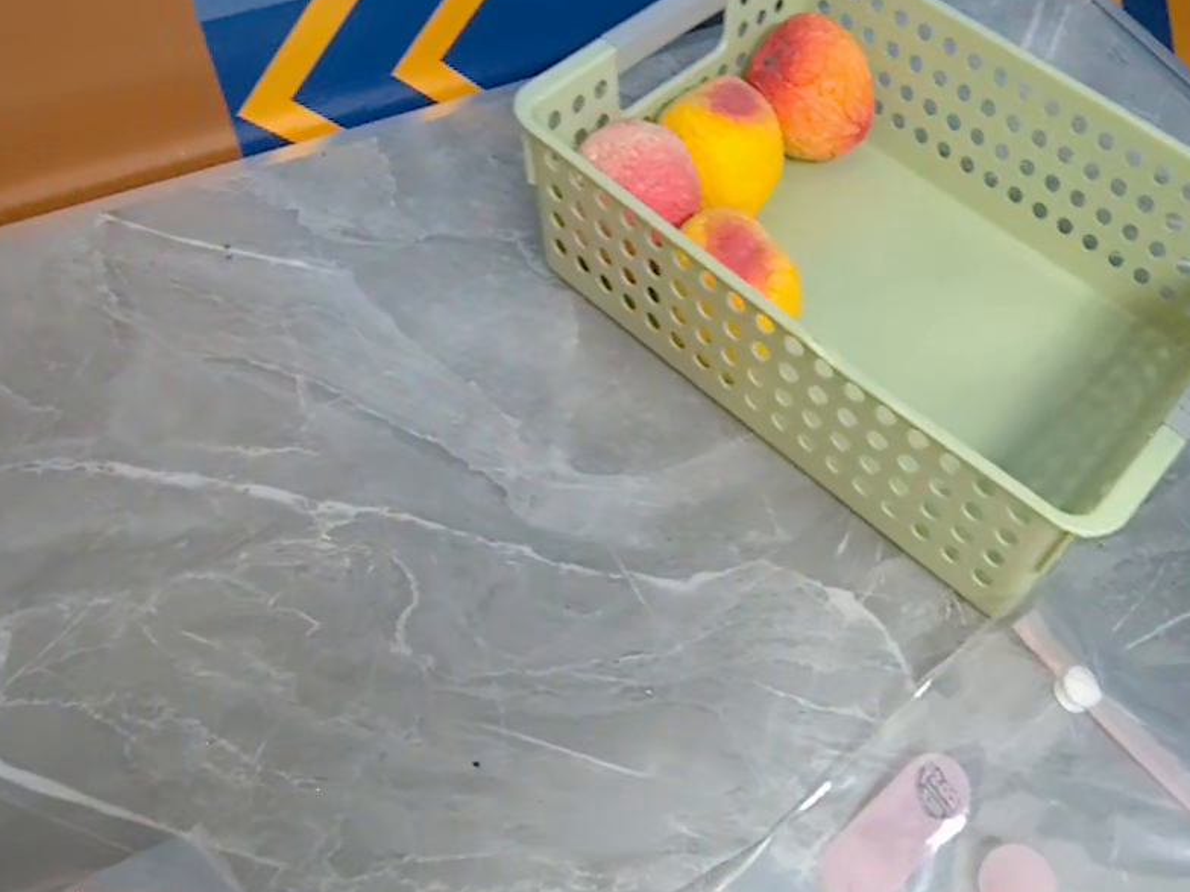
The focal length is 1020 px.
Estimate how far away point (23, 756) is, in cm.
35.9
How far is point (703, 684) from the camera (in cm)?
39.8
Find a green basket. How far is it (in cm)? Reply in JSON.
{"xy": [1049, 279], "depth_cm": 52.3}
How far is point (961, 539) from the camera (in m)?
0.40
